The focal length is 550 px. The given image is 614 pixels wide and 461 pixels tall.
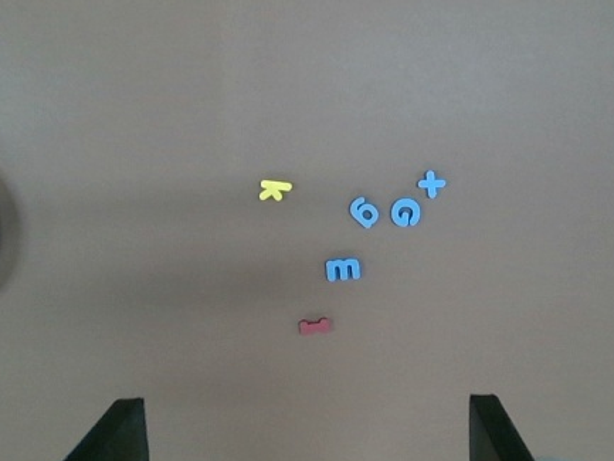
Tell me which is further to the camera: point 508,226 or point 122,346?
point 122,346

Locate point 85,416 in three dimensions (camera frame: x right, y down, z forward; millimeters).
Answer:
(-260, 219, 672)

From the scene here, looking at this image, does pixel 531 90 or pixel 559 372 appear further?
pixel 559 372

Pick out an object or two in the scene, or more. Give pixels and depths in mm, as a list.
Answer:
- blue letters (370,217): 600 mm

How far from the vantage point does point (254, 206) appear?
0.609 metres

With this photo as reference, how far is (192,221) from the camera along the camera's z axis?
24.30 inches

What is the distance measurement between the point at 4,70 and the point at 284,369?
1.469 feet

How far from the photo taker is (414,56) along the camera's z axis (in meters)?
0.565

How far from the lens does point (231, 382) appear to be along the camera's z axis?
652 millimetres

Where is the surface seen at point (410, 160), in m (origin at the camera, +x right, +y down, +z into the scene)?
(0.112, -0.076, 0.588)

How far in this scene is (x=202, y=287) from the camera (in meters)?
0.631

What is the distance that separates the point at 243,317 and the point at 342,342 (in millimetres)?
117

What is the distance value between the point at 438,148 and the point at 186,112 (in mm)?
274

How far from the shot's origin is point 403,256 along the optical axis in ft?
2.000

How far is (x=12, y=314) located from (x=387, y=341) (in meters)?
0.431

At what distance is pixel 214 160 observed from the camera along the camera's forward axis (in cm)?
60.2

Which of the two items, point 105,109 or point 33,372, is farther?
point 33,372

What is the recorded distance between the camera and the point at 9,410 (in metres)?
0.677
